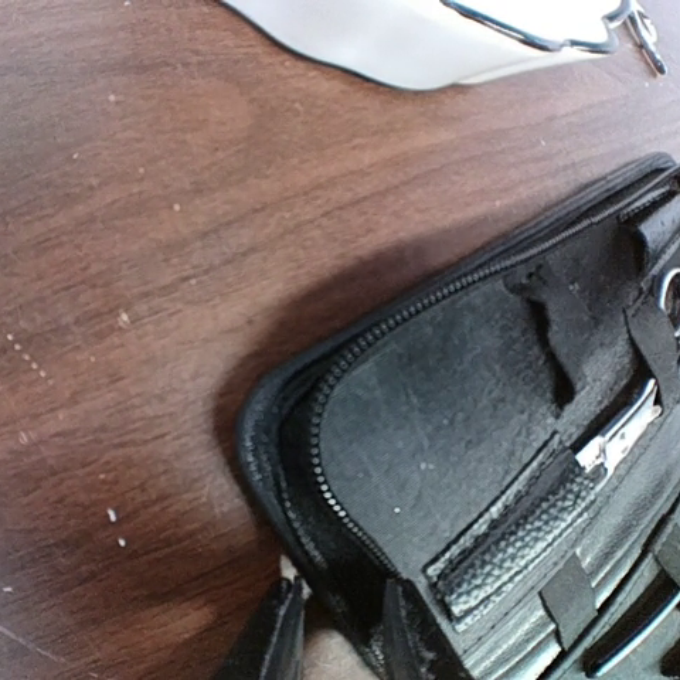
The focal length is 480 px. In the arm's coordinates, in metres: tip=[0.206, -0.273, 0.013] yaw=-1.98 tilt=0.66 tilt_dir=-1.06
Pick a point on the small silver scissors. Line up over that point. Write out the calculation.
Small silver scissors: pixel (676, 286)
Where the gripper would land: (343, 601)
Error right in the picture: about 0.133 m
Error up in the picture: about 0.084 m
Picture right, in the arm's axes = (cos(yaw), sin(yaw)) = (cos(-1.98), sin(-1.98)) = (-0.398, -0.917)
Picture up, in the arm's axes = (-sin(yaw), cos(yaw)) = (0.917, -0.398)
Move = error right * picture right + error up * picture up = 0.133 * (-0.398, -0.917) + 0.084 * (0.917, -0.398) = (0.024, -0.155) m
New position = tip + move = (0.206, -0.273) + (0.024, -0.155) = (0.230, -0.428) m
Distance to move = sqrt(0.024^2 + (-0.155)^2) = 0.157 m
Lined up before the move (within 0.02 m)? 0.157 >= 0.02, so no
